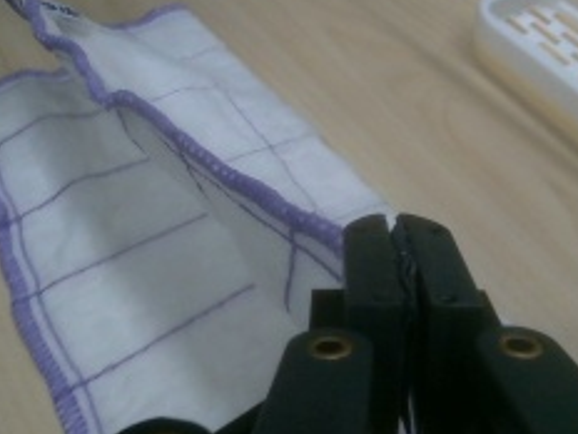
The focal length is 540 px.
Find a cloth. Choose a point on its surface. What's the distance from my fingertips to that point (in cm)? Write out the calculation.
Where the fingertips would meet: pixel (383, 253), depth ≈ 11.2 cm
Cloth: pixel (170, 195), depth ≈ 23.8 cm
Forward = object depth - fingertip depth = 23.8 - 11.2 = 12.6 cm
Right of the fingertips ≈ -8.3 cm
Down from the fingertips ≈ -1.8 cm
Distance = √(forward² + right² + down²) = √(12.6² + (-8.3)² + (-1.8)²) = 15.2 cm
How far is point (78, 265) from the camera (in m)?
0.217
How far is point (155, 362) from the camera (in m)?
0.194
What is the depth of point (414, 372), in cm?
8.2
